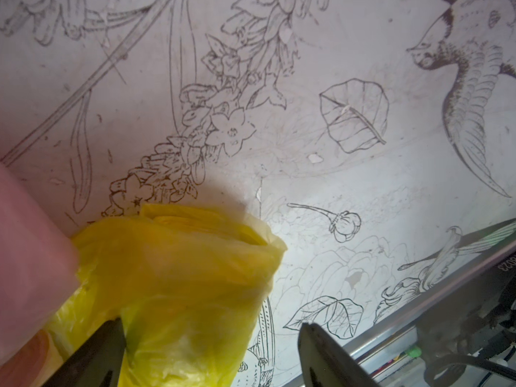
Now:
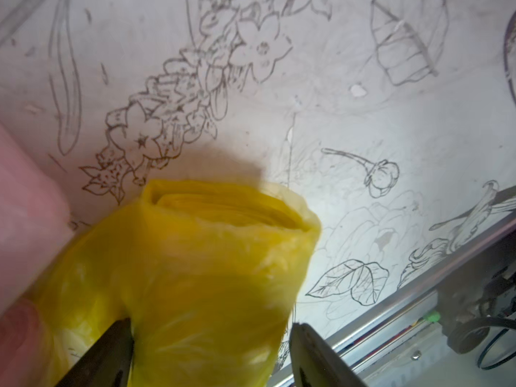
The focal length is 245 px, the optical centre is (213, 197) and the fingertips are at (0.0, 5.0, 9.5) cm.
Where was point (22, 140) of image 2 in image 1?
[46, 204]
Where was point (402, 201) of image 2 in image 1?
[367, 245]
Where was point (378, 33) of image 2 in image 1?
[328, 116]
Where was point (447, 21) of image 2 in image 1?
[388, 104]
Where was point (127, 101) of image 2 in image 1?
[126, 173]
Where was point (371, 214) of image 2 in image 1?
[338, 256]
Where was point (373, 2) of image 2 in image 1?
[320, 95]
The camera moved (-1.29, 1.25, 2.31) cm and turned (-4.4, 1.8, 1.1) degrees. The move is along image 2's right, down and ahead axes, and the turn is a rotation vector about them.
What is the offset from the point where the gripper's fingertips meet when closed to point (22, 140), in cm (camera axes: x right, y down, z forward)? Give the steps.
Same point in image 1: (46, 204)
Lens distortion: small
With the camera's turn undone = (46, 204) rotated by (4.4, -1.8, -1.1) degrees = (34, 188)
Parallax in y = 188 − 140 = 48 px
Pixels from centre = 188 − 197 = -9 px
Depth = (focal length × move down − pixels from centre × move ahead) / parallax = (245 × 1.25 − (-9) × 2.31) / 48 = (306.25 − (-20.79)) / 48 = 327.04 / 48 = 6.8 cm
Right of the camera = (x − centre x) × depth / focal length = (22 − 213) × 6.8 / 245 = -5.3 cm
Down from the camera = (y − centre y) × depth / focal length = (140 − 197) × 6.8 / 245 = -1.6 cm
From the fingertips = (right, down, depth) − fingertips = (-5.3, -1.6, 6.8) − (0.0, 5.0, 9.5) = (-5.3, -6.6, -2.7) cm
Would the fingertips close on that exact spot? no
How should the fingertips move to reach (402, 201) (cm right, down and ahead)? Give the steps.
Same point in image 1: (367, 245)
Lens distortion: small
With the camera's turn undone = (367, 245) rotated by (4.4, -1.8, -1.1) degrees = (355, 222)
Parallax in x = 355 − 402 = -47 px
Pixels from centre = 355 − 213 = 142 px
Depth = (focal length × move right − pixels from centre × move ahead) / parallax = (245 × (-1.29) − 142 × 2.31) / (-47) = (-316.05 − 328.02) / (-47) = -644.07 / (-47) = 13.7 cm
Right of the camera = (x − centre x) × depth / focal length = (402 − 213) × 13.7 / 245 = 10.6 cm
Down from the camera = (y − centre y) × depth / focal length = (201 − 197) × 13.7 / 245 = 0.2 cm
From the fingertips = (right, down, depth) − fingertips = (10.6, 0.2, 13.7) − (0.0, 5.0, 9.5) = (10.6, -4.8, 4.2) cm
Would the fingertips close on that exact spot? no
